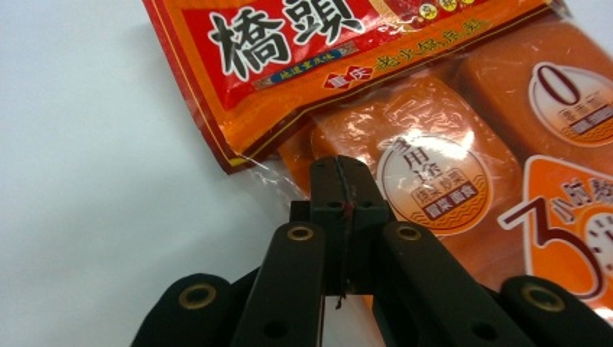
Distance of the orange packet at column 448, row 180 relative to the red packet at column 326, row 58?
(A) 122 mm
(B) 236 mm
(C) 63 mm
(C)
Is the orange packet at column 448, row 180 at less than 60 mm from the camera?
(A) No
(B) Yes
(A)
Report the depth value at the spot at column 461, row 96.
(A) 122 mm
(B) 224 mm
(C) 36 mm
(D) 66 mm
(A)
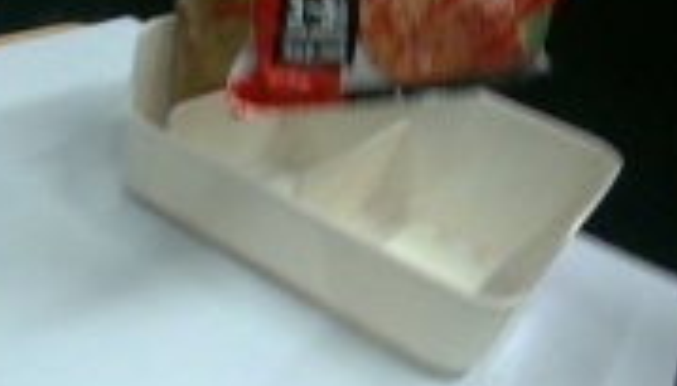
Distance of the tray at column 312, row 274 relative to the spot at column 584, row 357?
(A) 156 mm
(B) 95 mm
(A)
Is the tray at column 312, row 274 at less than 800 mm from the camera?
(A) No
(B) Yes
(B)
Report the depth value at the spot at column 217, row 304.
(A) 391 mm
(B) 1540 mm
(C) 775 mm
(A)
